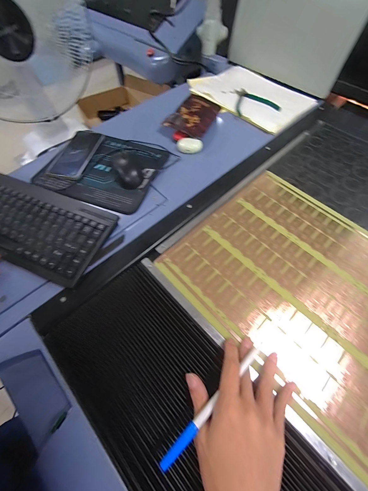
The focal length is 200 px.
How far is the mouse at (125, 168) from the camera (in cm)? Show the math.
Edge pixels: (119, 152), (137, 188)
True size ≈ 8.8 cm
Apparent size = sqrt((137 - 119)^2 + (188 - 152)^2) = 40 px
Distance from the camera = focal length * true size / apparent size = 200 * 8.8 / 40 = 44.0 cm
